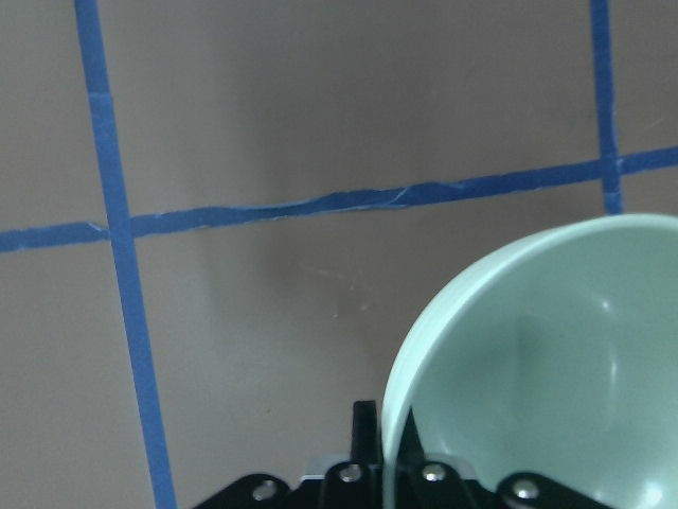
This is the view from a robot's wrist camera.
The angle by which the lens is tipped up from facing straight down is 7°.
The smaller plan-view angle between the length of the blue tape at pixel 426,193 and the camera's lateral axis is 7°.
